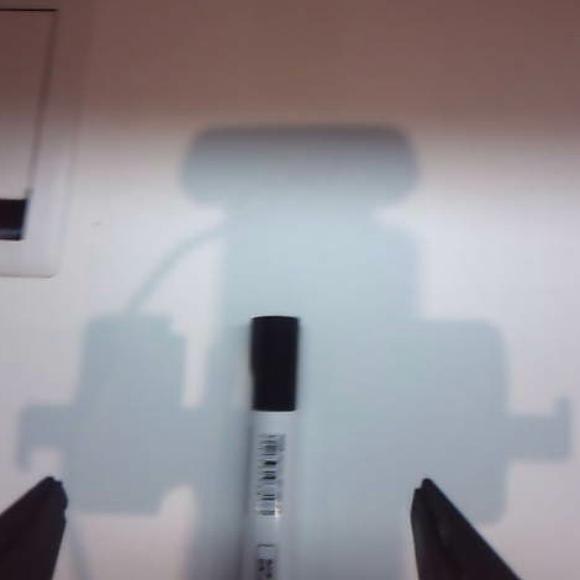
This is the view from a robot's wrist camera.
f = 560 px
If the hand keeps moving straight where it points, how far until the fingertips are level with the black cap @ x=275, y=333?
0.086 metres
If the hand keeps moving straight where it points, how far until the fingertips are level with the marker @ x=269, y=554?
0.043 metres
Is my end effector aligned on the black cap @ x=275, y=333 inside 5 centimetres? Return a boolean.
True
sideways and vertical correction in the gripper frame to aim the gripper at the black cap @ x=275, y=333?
Right by 0.001 metres; down by 0.029 metres
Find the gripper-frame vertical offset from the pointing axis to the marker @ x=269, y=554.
Down by 0.082 metres
